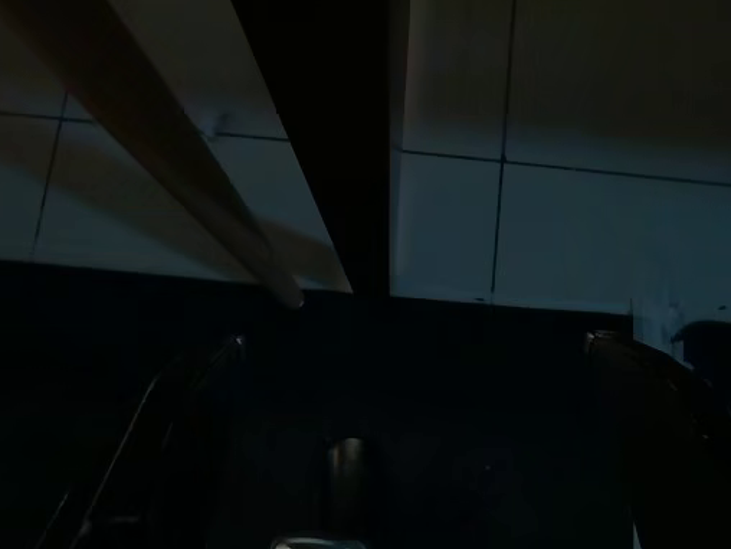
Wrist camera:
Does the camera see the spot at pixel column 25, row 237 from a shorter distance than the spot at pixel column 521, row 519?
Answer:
No.
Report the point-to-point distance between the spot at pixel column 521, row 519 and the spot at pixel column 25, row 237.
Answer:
72.8 cm.
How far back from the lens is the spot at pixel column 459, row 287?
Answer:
73.1 cm.
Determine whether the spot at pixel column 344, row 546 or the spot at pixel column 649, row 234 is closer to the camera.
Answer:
The spot at pixel column 344, row 546.
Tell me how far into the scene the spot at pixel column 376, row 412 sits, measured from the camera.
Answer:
70.1 cm.
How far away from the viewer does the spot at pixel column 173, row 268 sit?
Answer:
75.2 cm.
